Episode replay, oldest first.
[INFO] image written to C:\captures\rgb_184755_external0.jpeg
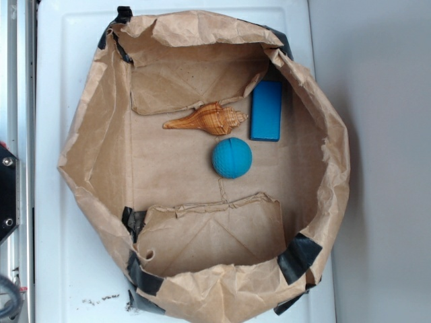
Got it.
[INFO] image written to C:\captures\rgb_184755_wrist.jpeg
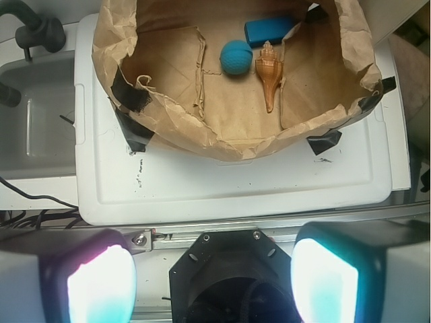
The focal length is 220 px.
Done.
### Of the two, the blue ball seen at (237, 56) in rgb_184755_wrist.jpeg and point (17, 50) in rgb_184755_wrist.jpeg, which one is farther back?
point (17, 50) in rgb_184755_wrist.jpeg

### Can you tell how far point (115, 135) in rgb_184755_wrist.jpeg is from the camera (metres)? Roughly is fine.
0.29 meters

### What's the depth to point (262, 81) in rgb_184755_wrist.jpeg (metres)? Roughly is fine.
0.29 meters

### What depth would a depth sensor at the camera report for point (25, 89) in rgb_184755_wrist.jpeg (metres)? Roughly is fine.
0.35 meters

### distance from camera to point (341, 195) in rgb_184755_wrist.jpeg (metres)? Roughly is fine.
0.27 meters

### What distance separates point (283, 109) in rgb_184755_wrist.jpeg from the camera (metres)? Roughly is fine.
0.28 meters

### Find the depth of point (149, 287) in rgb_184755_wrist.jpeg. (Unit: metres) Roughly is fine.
0.28 meters

